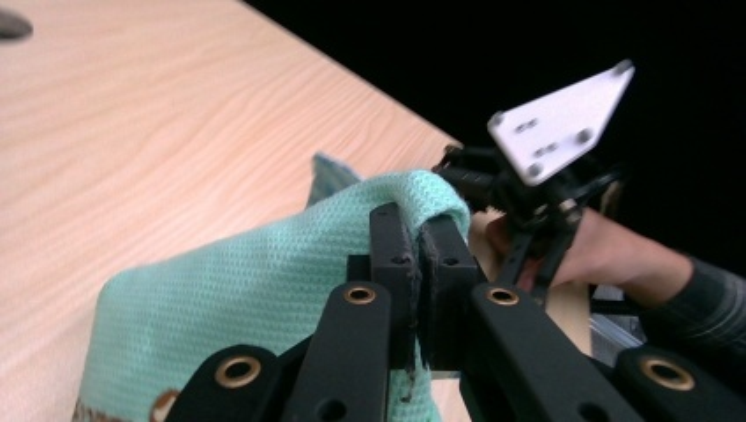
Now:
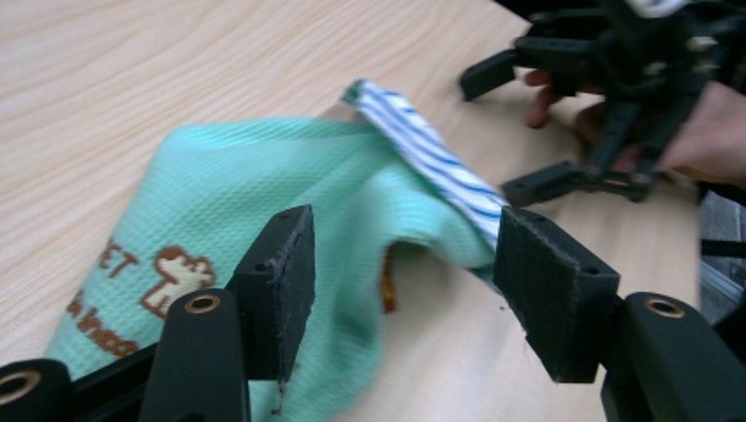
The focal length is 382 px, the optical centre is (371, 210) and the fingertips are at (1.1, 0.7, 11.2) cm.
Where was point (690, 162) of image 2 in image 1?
[575, 277]
